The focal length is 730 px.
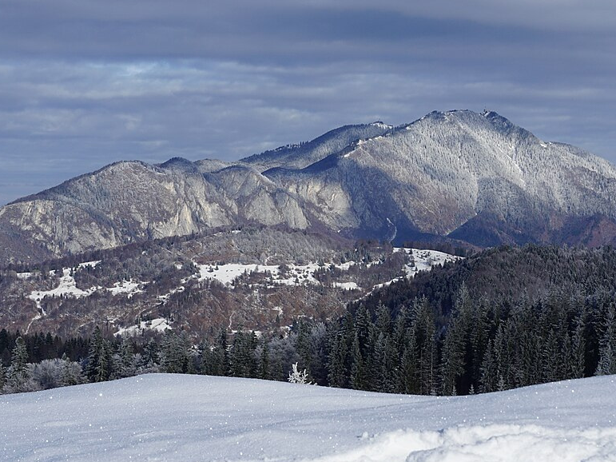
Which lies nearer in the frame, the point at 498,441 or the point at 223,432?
the point at 498,441

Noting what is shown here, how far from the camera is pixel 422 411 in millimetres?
16148

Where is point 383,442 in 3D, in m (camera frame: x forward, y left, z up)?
(12.22, -1.27, -3.58)

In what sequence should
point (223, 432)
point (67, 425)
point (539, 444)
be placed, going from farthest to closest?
point (67, 425)
point (223, 432)
point (539, 444)

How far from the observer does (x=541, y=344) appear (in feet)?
238

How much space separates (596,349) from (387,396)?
200 feet

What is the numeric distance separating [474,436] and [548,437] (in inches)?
48.4

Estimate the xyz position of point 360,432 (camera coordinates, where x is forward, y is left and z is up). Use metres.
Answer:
(13.20, -0.97, -3.67)

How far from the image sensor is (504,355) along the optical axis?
73.9m

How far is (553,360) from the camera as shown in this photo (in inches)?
2798

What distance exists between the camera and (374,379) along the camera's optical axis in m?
79.2

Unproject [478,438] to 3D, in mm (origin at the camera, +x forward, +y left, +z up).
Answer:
(12123, -2883, -3497)

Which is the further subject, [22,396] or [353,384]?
[353,384]

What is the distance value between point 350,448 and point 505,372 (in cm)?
6491

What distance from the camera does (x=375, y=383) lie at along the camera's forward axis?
78.8m

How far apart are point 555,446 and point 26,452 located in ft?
31.6

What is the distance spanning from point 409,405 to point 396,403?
1.18 m

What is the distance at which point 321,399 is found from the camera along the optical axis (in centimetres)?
1941

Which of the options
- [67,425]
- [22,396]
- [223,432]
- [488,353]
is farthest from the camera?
[488,353]

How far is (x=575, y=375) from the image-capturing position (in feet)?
231

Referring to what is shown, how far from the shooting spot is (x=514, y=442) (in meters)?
11.5

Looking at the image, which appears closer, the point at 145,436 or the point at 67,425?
the point at 145,436

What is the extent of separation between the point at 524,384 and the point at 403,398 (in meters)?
55.8
